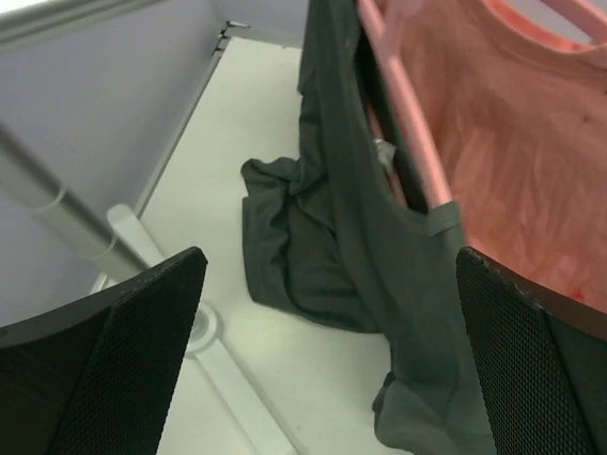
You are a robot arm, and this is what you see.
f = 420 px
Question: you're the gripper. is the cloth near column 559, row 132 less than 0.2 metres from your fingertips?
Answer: No.

